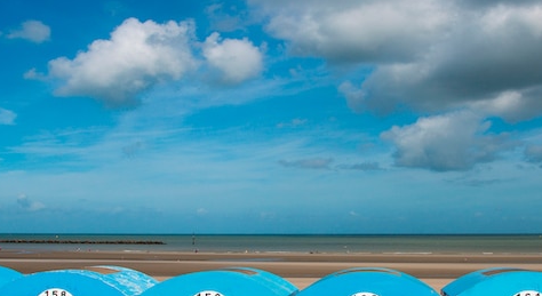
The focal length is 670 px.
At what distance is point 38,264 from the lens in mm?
42293

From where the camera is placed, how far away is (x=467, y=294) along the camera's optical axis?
7.68 meters

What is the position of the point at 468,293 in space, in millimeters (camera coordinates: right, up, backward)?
(2343, -1729, -7691)

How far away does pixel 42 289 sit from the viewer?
835 cm

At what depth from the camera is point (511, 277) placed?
25.6 feet

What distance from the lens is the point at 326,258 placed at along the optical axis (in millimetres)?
50525

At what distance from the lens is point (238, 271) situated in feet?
29.0

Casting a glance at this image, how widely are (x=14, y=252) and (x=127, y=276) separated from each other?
203ft

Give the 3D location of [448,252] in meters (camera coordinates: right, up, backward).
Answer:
(19.07, -11.20, -69.76)

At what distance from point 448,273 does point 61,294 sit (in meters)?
28.9

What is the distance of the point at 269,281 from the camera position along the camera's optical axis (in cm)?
872

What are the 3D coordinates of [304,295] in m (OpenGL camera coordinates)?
(0.41, -1.78, -7.93)

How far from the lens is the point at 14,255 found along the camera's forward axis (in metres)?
57.5

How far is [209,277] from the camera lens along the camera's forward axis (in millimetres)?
8218

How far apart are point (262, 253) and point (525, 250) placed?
32.1 m
